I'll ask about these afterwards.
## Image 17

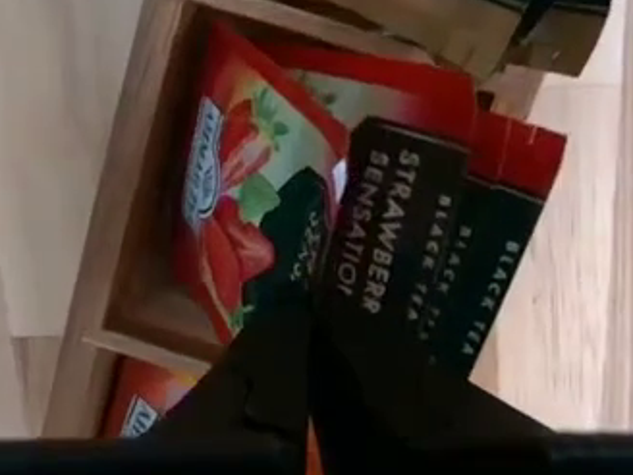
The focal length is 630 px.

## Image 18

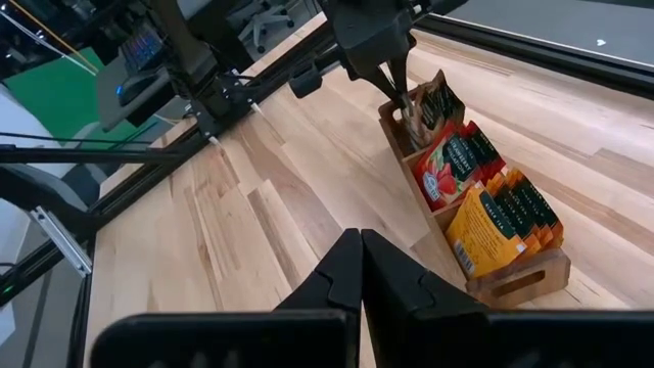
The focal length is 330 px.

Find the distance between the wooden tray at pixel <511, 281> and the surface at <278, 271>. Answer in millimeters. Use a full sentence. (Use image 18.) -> Measured in 3D, the distance from the wooden tray at pixel <511, 281> to the surface at <278, 271> is 259 mm.
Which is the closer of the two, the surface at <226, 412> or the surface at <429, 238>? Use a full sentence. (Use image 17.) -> Checking the surface at <226, 412> against the surface at <429, 238>, the one with less depth is the surface at <226, 412>.
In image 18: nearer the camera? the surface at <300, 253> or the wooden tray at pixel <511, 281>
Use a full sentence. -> When the surface at <300, 253> and the wooden tray at pixel <511, 281> are compared by distance to the camera, the closer is the wooden tray at pixel <511, 281>.
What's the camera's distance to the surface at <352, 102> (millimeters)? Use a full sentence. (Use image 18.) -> The distance between the lens and the surface at <352, 102> is 540 mm.
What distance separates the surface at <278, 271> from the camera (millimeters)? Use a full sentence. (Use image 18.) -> The camera sees the surface at <278, 271> at a depth of 405 mm.
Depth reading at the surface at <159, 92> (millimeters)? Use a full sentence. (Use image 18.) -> The surface at <159, 92> lies at roughly 870 mm from the camera.
